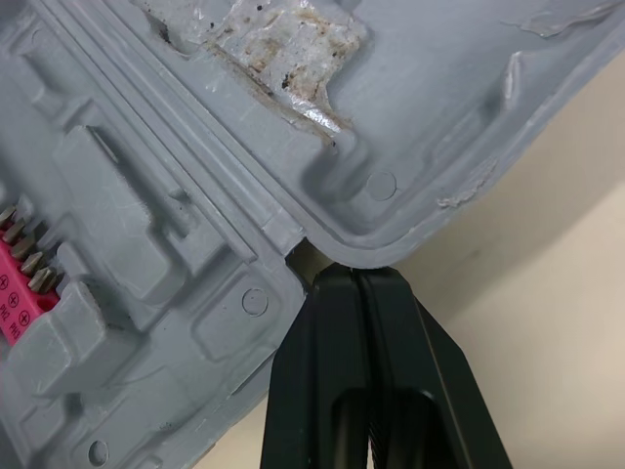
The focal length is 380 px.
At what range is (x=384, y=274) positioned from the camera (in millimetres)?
86

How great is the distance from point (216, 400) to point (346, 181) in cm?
6.5

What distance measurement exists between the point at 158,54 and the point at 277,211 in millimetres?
72

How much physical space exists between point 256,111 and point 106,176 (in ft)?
0.17

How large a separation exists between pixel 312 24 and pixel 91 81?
8.1cm

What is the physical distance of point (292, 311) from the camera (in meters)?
0.09

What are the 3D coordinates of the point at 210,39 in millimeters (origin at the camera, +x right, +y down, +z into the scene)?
(-35, -66, 127)

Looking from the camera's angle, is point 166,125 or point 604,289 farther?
point 166,125

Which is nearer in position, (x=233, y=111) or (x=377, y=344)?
(x=377, y=344)

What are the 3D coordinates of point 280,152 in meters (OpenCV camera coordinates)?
(-0.009, -0.022, 0.101)

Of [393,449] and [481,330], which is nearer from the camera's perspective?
[393,449]

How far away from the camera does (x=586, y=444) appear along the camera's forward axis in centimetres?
8.8

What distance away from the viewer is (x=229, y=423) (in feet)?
0.30

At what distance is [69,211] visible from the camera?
0.13 m

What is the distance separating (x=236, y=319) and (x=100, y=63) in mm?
97

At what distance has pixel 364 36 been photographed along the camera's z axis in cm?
11.1

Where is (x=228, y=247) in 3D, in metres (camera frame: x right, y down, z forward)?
(-0.025, 0.003, 0.107)

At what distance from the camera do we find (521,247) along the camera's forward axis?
0.325 feet

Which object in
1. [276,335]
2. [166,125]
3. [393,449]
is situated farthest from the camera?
[166,125]

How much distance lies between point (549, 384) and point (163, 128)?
0.12m

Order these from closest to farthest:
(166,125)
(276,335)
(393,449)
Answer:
(393,449) < (276,335) < (166,125)

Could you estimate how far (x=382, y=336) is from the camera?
0.217ft

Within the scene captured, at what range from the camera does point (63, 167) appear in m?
0.12
